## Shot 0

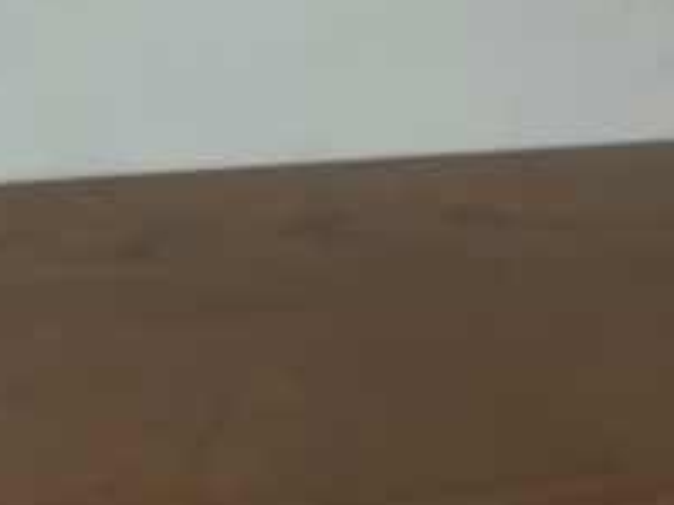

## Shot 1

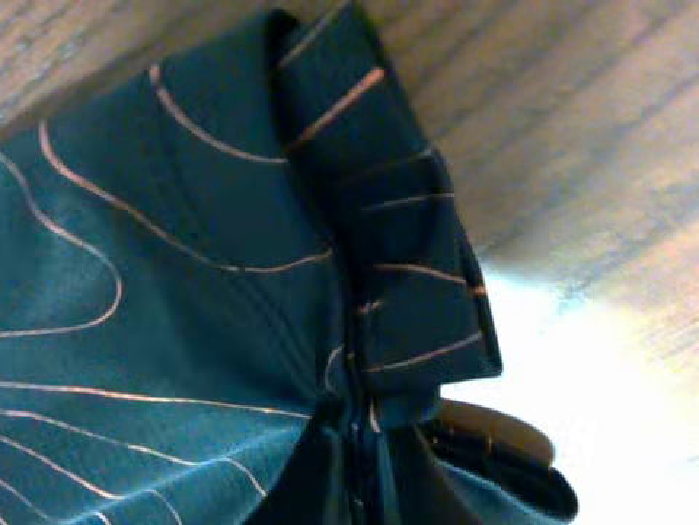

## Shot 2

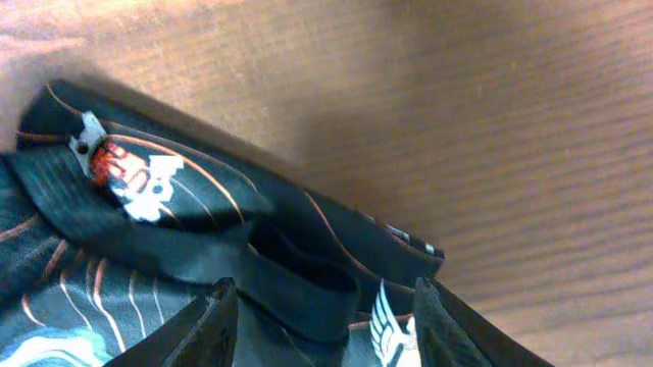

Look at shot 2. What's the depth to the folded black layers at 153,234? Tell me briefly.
Around 12.9cm.
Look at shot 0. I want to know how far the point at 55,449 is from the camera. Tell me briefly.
Maybe 38.7cm.
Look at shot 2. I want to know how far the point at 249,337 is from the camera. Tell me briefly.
The depth is 12.1cm.
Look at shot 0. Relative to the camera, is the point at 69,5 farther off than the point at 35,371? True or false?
true
